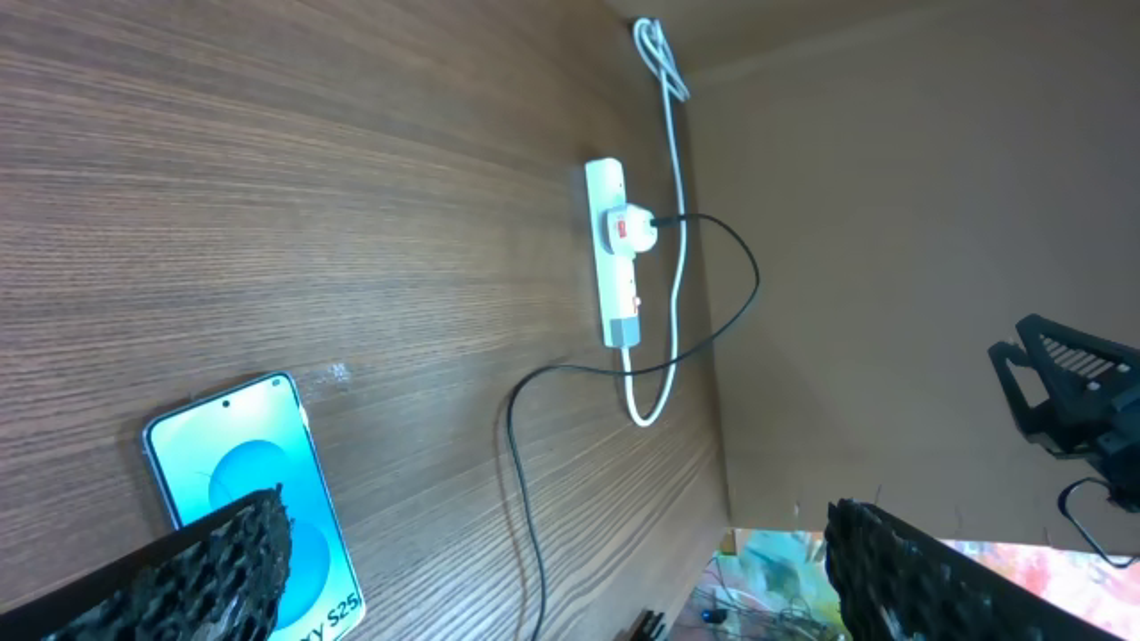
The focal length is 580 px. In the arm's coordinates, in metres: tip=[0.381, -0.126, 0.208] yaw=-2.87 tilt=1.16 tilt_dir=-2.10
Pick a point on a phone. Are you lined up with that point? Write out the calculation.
Phone: pixel (227, 446)
Where the gripper would land if lowered vertically: (44, 484)
Error right in the image ≈ 0.060 m
Error up in the image ≈ 0.015 m
Image right, in the arm's axes = (cos(yaw), sin(yaw)) = (cos(-2.87), sin(-2.87)) = (-0.963, -0.268)
Image up, in the arm's axes = (-sin(yaw), cos(yaw)) = (0.268, -0.963)
Move = error right · image right + error up · image up = 0.060 · (-0.963, -0.268) + 0.015 · (0.268, -0.963) = (-0.054, -0.031) m
Goal = tip + move = (0.381, -0.126) + (-0.054, -0.031) = (0.327, -0.157) m
Distance to move = √((-0.054)² + (-0.031)²) = 0.062 m
Lined up (within 0.02 m)? 0.062 ≥ 0.02, so no
